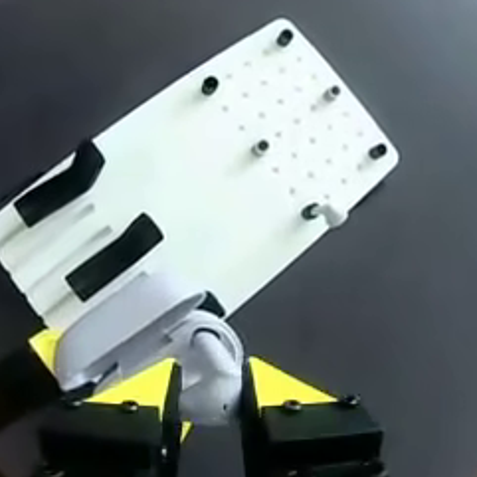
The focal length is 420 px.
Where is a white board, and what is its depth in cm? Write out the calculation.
Pixel: (224, 202)
Opposite edges: (128, 115), (260, 288)
Apparent span = sqrt((260 - 128)**2 + (288 - 115)**2) = 218 px
Actual span ~ 15.8 cm
Depth = focal length * actual span / apparent span = 420 * 15.8 / 218 = 30.4 cm
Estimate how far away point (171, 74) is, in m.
0.31
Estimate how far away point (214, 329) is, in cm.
11.8
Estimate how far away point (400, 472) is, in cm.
30.3
